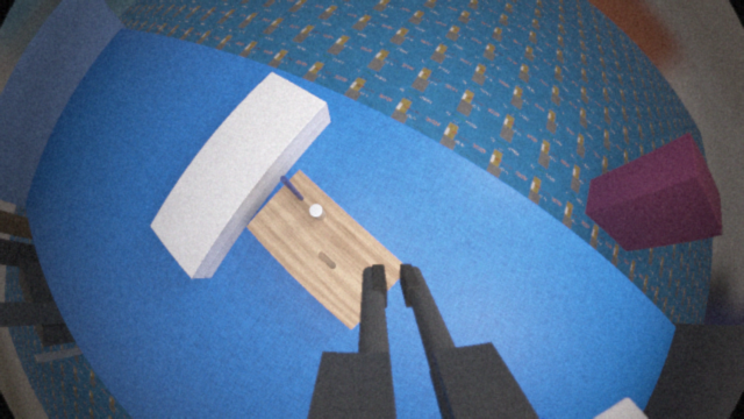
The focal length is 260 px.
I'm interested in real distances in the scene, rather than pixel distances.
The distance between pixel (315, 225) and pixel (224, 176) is 0.112 m.
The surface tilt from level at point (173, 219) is 0°.
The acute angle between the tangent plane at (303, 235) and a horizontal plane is 0°.
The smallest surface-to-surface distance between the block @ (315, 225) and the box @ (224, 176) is 0.015 m.
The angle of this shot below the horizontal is 78°.
